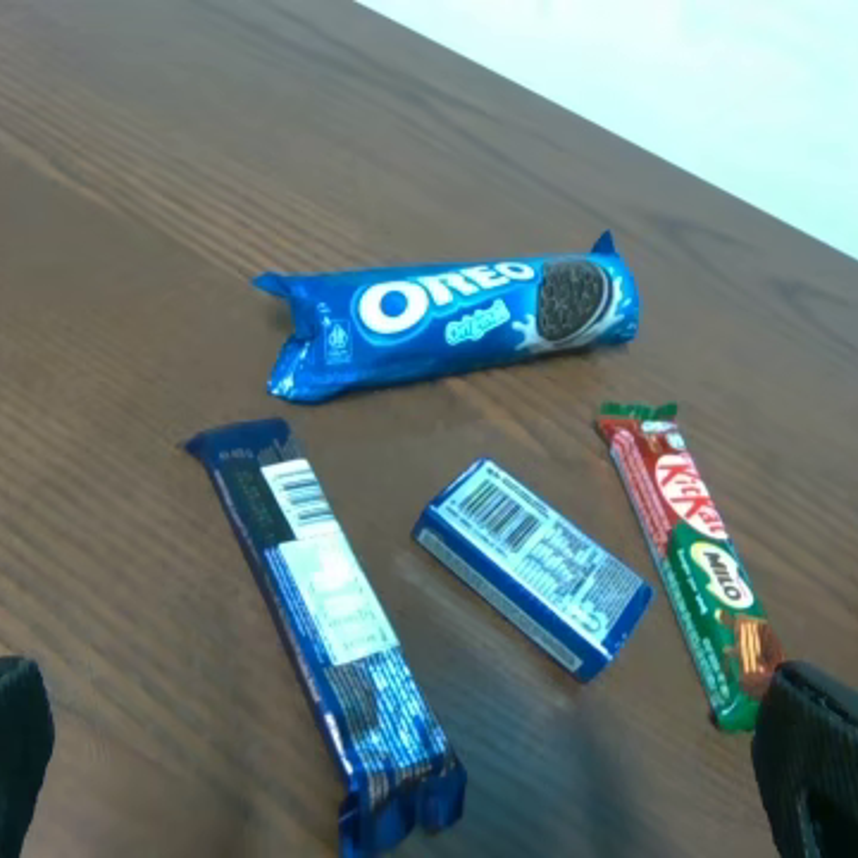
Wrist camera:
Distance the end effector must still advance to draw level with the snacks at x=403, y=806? 69 millimeters along the approach axis.
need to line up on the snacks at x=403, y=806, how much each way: Approximately 2 millimeters to the right and 107 millimeters down.
